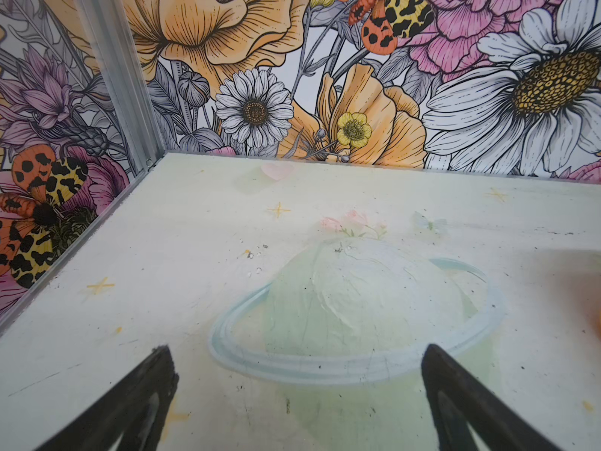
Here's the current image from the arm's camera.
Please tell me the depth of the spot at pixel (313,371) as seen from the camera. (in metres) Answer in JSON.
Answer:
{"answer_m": 0.194}
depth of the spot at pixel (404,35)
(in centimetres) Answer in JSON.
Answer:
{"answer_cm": 34.3}
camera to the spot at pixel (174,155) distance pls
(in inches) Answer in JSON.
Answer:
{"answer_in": 16.3}
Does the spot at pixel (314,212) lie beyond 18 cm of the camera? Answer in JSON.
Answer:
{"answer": true}
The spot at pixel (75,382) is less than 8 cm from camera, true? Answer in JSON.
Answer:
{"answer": false}
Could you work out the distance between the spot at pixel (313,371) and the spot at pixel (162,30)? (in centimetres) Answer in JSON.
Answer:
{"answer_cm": 45.2}
